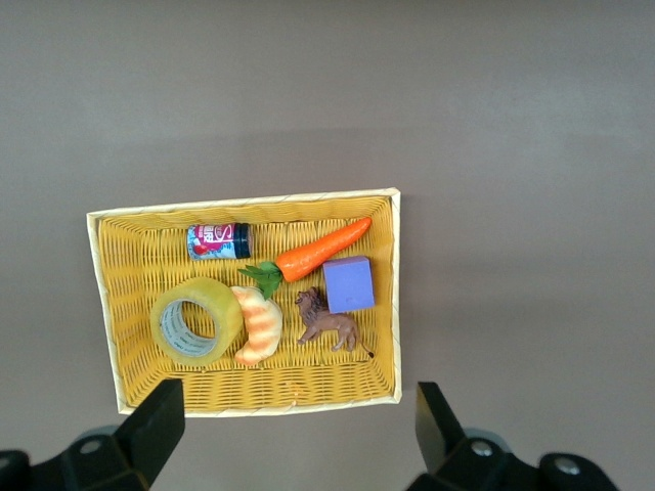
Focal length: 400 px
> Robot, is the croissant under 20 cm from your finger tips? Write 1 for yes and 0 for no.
0
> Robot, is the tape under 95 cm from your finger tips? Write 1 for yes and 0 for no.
1
